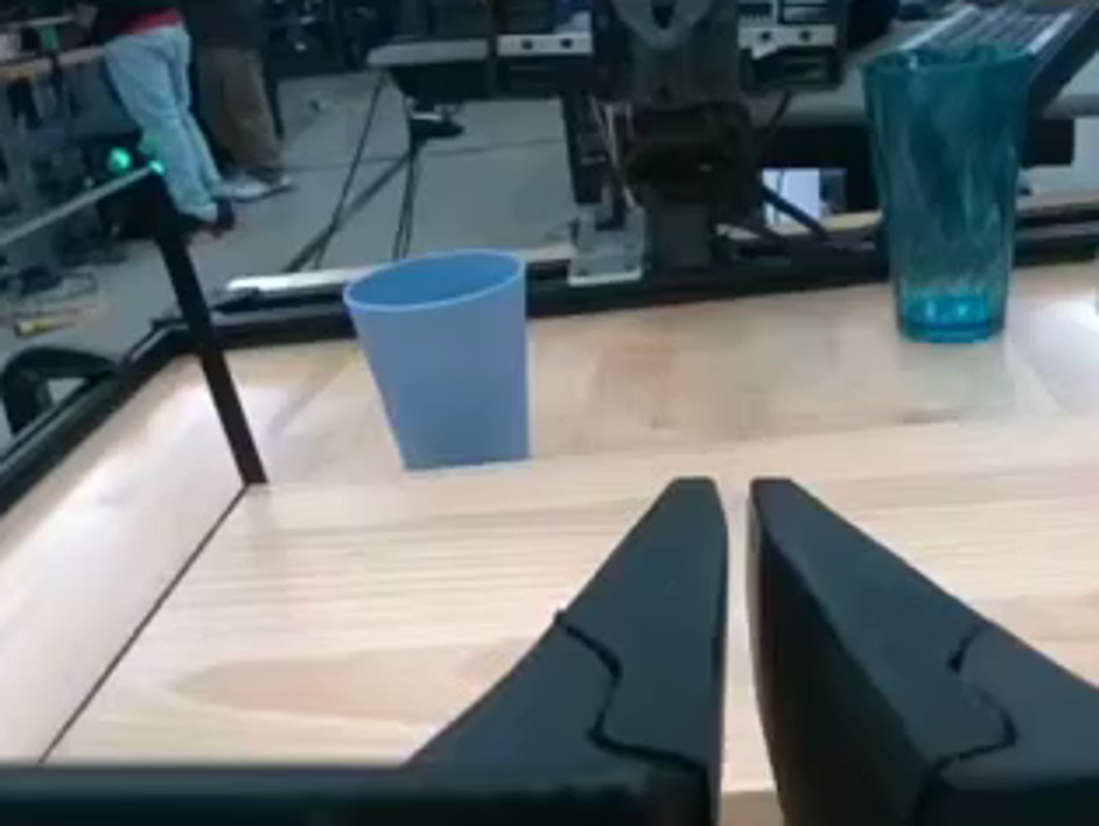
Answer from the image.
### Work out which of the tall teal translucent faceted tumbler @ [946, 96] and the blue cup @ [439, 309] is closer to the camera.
blue cup

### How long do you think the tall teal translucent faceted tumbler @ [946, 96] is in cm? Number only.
16.1

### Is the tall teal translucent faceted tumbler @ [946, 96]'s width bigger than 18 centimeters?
nope

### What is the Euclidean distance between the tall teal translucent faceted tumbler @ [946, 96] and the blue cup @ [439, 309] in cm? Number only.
29.5

